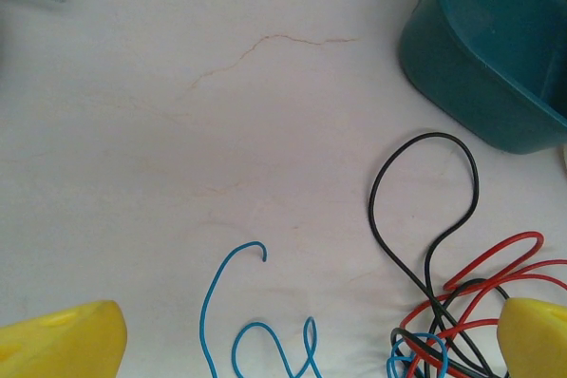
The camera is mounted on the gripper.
In this view, are the fingertips located to the left of the faint hairline crack located at (269, 37)?
A: No
B: Yes
A: No
Does the teal tray located at (503, 45) have to move left or right to be centred horizontally in the picture?
A: left
B: right
A: left
gripper needs to close in on the faint hairline crack located at (269, 37) — up or down in the frame?
A: up
B: down
A: up
Quick question: up or down in the image to get the gripper away from the teal tray located at (503, 45)?
A: down
B: up
A: down
